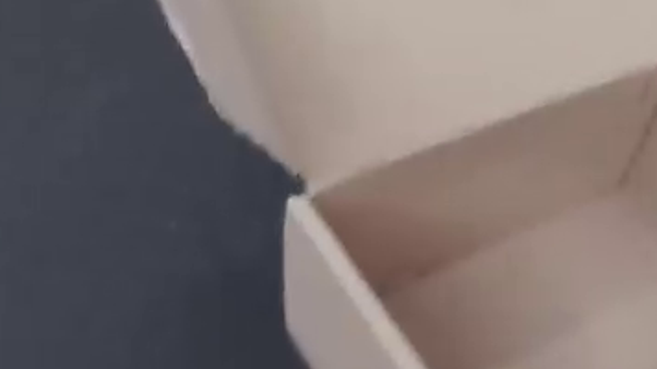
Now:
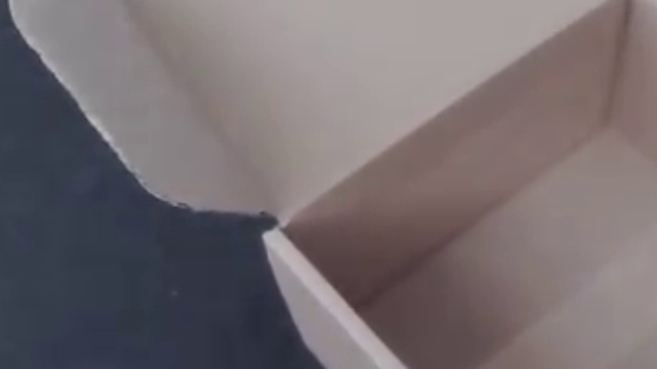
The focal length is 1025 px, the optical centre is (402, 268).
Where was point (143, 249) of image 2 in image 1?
[143, 205]
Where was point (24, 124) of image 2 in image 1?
[48, 60]
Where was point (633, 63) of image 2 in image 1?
out of view
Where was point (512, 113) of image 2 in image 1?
[544, 148]
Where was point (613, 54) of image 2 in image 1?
[646, 118]
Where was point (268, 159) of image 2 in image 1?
[313, 128]
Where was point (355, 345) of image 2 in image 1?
[362, 326]
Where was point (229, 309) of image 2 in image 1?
[219, 281]
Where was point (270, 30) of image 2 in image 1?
[340, 7]
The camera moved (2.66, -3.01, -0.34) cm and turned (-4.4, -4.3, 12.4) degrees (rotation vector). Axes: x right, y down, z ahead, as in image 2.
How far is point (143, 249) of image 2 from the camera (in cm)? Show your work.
In image 1: (143, 205)
Lens distortion: too large to triangulate
Depth by eye ≈ 43.0 cm
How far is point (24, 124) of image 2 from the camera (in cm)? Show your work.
In image 1: (48, 60)
Lens distortion: too large to triangulate
Depth by eye ≈ 47.0 cm
